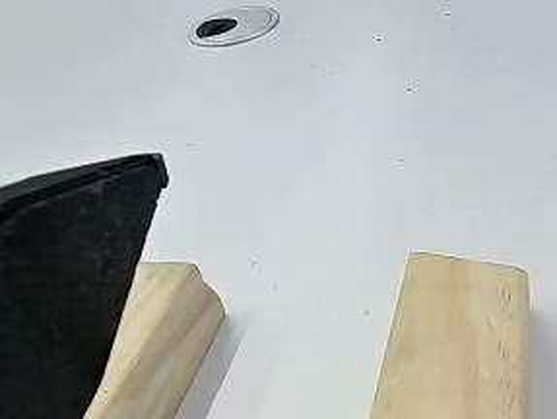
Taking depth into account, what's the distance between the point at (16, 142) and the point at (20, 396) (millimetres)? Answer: They're about 298 millimetres apart.
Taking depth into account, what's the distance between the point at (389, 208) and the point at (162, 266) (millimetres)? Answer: They're about 85 millimetres apart.
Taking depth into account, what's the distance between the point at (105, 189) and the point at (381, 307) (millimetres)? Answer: They're about 125 millimetres apart.
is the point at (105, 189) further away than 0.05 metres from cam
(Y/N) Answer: Y
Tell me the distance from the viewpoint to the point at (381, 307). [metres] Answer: About 0.195 metres from the camera.
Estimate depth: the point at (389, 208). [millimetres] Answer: Approximately 229 millimetres.
